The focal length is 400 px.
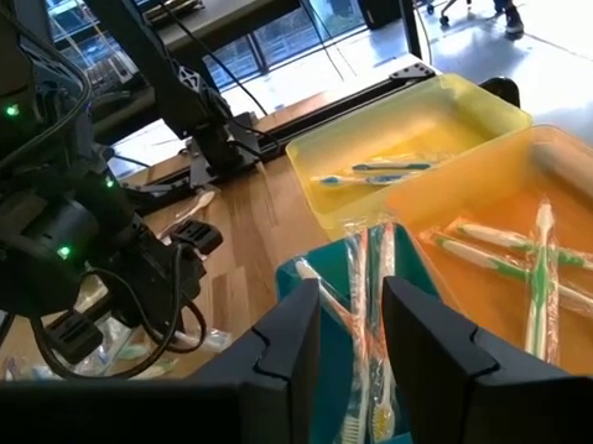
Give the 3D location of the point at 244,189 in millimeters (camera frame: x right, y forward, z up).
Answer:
(-81, 638, 51)

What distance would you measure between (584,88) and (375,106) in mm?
1934

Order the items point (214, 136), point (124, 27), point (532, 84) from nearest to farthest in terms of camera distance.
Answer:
point (124, 27)
point (214, 136)
point (532, 84)

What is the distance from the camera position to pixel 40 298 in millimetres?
284

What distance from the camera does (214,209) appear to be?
24.65 inches

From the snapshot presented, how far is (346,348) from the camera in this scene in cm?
34.0

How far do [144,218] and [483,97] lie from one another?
546 mm

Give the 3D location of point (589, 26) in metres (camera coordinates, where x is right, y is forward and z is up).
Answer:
(1.757, 2.287, 1.174)

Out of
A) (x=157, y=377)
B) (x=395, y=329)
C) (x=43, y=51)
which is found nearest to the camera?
(x=395, y=329)

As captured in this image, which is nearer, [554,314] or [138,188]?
[554,314]

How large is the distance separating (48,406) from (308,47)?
3.749 m

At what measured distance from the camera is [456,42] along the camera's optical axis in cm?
278.9

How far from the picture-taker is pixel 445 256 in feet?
1.300

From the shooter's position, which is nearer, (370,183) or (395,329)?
(395,329)

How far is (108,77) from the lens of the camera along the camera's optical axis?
1.142 meters

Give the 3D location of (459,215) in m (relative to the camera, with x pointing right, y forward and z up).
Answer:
(0.177, 0.425, 0.007)

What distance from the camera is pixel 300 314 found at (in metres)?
0.080

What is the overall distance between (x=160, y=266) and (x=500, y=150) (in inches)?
13.90

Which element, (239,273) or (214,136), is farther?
(214,136)

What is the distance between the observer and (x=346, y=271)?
36.1 cm

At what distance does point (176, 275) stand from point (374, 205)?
0.201 m

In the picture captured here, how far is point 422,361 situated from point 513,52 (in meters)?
2.881

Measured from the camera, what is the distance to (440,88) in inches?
22.19
